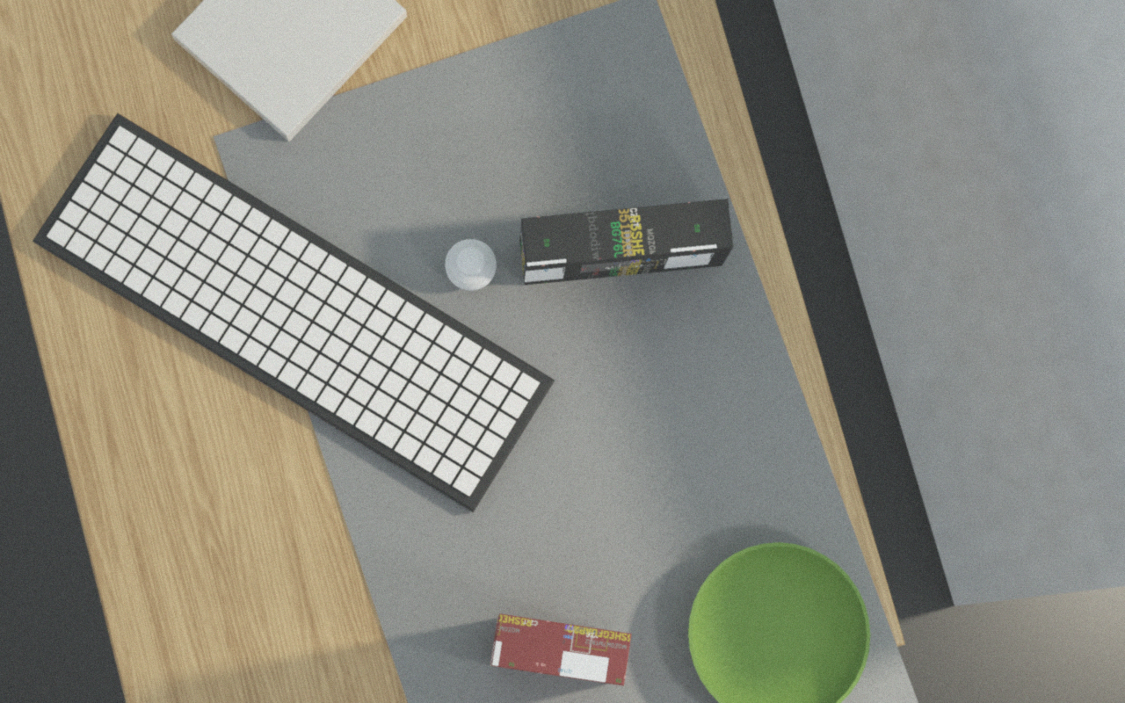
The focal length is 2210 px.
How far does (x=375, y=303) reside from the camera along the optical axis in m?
1.852

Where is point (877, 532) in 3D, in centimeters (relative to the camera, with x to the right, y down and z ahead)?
(39.0, 22.3, 273.3)

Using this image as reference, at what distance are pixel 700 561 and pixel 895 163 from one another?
738 mm

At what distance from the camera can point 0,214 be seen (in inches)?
108.14

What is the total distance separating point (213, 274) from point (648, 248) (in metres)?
0.366

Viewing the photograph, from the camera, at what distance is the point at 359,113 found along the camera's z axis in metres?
1.888

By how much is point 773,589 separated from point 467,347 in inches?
12.82

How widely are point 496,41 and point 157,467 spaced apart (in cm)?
46.3

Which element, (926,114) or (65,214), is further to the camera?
(926,114)

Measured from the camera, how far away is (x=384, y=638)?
183.0cm

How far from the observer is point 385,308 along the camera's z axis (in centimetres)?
184.9

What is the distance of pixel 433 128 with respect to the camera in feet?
6.197

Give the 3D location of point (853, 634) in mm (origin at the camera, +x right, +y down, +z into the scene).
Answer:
(240, 233, 1822)

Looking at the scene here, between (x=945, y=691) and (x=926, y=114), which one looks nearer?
(x=926, y=114)

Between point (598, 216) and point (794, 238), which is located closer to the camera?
point (598, 216)

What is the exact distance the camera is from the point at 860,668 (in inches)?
70.96

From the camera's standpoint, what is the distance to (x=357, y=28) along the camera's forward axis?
73.91 inches
